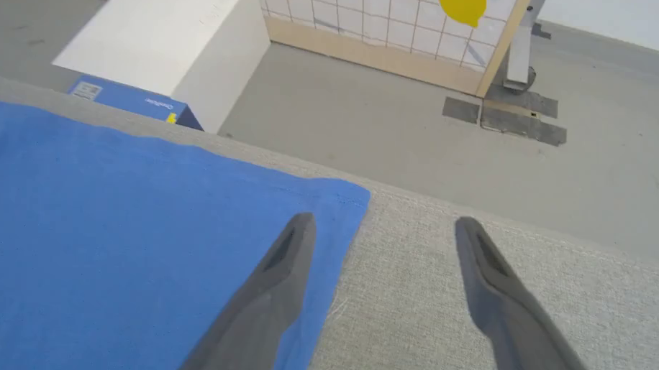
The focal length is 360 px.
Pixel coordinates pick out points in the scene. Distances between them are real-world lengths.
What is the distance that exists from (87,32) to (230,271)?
62.8 cm

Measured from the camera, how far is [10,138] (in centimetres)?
26.8

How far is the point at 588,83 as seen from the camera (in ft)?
2.245

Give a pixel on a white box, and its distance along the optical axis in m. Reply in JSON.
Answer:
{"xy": [163, 34], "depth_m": 0.616}

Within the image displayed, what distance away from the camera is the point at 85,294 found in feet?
0.682

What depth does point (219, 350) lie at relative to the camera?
2.64 inches

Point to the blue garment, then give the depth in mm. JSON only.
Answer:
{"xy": [92, 242], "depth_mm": 224}

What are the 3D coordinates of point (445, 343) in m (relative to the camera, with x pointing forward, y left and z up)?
(0.186, -0.064, -0.087)

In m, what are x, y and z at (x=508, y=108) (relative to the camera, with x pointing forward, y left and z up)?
(0.670, -0.357, 0.153)

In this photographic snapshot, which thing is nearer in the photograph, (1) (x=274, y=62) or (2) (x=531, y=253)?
(2) (x=531, y=253)

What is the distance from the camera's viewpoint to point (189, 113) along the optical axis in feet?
1.850

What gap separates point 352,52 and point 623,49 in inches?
22.19

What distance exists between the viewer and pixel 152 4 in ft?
2.144

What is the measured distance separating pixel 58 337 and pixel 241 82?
0.616 metres

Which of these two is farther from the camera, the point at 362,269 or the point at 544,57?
the point at 544,57

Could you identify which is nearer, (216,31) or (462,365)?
(462,365)

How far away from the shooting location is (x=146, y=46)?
0.607m

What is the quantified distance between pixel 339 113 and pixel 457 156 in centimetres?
24.4

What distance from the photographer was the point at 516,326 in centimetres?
7.0
